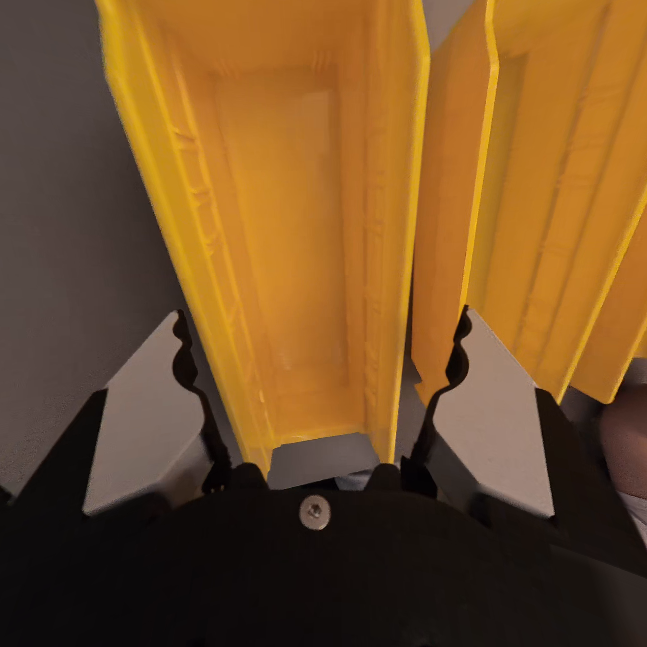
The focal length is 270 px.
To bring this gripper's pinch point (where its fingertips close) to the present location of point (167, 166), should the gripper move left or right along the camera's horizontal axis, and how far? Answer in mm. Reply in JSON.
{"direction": "left", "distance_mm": 62}

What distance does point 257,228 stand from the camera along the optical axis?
0.21 meters

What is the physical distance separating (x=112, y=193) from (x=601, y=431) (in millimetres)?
683

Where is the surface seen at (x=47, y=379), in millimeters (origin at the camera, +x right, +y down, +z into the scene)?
(-281, 58, 277)

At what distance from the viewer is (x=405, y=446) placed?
40.7cm

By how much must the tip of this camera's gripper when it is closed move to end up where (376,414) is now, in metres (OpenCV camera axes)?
(0.040, 0.082, 0.049)

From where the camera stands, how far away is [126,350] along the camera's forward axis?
0.27 meters

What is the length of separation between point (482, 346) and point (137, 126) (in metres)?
0.14

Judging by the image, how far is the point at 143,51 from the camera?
0.319 ft

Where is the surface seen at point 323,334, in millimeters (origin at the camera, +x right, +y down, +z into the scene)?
(0, 10, 261)

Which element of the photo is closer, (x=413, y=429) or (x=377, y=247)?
(x=377, y=247)

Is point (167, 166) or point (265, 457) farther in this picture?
point (265, 457)

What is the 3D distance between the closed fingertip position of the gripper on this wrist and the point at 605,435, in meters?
0.53

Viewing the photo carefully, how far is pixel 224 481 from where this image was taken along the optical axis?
0.578 ft

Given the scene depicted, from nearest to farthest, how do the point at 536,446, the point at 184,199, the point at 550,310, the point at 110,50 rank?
the point at 536,446 < the point at 110,50 < the point at 184,199 < the point at 550,310

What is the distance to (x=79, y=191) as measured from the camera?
0.20 metres

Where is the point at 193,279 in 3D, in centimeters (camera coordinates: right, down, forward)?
(-5.9, -2.0, 12.5)

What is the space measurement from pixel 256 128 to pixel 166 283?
0.15 metres

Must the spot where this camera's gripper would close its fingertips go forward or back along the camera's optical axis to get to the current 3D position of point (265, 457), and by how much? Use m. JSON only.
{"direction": "forward", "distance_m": 0.060}

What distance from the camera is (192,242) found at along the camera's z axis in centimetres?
12.4

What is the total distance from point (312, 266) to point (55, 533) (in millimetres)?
203

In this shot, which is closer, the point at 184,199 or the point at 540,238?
the point at 184,199

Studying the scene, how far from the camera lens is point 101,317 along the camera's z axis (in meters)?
0.25

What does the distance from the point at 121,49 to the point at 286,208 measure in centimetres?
12.4

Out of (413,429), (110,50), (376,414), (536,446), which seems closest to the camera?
(536,446)

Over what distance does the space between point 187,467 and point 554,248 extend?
0.886 feet

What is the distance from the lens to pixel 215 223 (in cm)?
15.1
